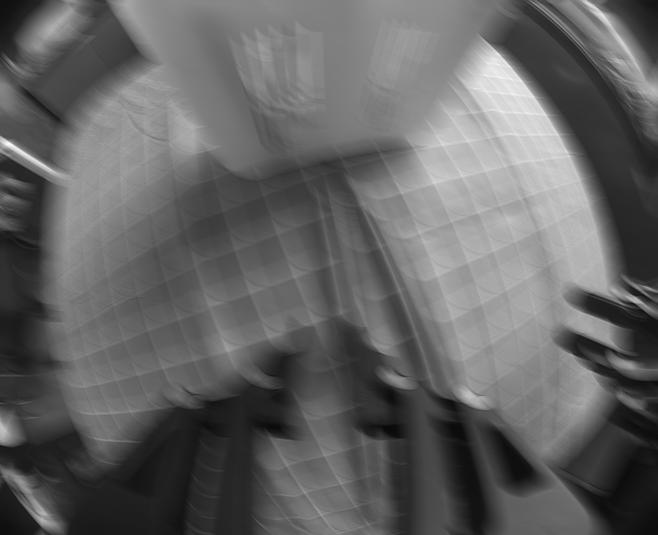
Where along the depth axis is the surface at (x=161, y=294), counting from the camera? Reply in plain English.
I'd say 136 millimetres.
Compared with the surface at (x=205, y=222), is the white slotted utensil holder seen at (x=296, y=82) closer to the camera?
yep
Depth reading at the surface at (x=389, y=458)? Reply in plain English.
The surface at (x=389, y=458) sits about 126 millimetres away.
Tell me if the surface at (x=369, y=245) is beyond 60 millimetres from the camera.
yep
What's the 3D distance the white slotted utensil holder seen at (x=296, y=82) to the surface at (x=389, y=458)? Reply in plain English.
They're about 207 millimetres apart.
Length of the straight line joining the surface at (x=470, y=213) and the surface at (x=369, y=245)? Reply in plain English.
About 75 millimetres.
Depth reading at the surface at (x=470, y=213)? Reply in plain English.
Estimated at 146 millimetres.
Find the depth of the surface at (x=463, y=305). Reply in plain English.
139 millimetres from the camera.
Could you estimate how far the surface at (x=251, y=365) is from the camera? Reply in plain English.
Roughly 132 millimetres.
